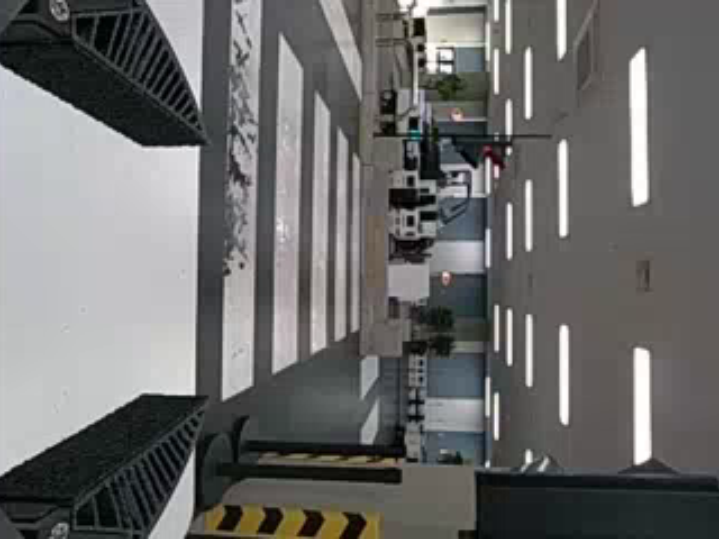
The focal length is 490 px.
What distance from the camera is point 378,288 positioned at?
24.408 feet

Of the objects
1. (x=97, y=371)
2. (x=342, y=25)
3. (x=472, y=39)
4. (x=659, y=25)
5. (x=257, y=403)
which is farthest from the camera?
(x=472, y=39)

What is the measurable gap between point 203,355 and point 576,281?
15.543 feet

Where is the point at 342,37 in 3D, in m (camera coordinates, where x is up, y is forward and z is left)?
(2.514, 5.253, 0.177)

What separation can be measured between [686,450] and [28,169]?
12.571 feet

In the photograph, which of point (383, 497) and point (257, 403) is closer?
point (383, 497)

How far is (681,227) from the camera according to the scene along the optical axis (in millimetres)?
3189

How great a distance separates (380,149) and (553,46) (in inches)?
112.98

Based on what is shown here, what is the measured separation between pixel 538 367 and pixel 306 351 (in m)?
5.00

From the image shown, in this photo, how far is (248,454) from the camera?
8.777 ft

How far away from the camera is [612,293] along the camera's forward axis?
4478 millimetres

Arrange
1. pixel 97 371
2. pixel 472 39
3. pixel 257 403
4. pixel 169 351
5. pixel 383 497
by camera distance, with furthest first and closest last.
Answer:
pixel 472 39 > pixel 257 403 > pixel 383 497 > pixel 169 351 > pixel 97 371

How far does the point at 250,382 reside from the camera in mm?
2787

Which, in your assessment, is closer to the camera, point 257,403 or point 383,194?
point 257,403

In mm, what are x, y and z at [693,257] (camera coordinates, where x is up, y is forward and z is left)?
(80, 3035, -2160)

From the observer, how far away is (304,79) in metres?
3.81

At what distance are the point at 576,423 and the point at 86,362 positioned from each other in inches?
240.09

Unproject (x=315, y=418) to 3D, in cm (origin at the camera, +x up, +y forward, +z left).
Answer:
(-130.0, 426.6, 37.5)

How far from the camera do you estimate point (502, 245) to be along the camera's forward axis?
1106.1 cm

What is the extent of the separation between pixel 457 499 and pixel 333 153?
11.336 ft

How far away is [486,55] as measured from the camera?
37.285ft

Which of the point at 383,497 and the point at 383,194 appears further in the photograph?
the point at 383,194

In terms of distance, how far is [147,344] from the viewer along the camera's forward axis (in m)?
0.52
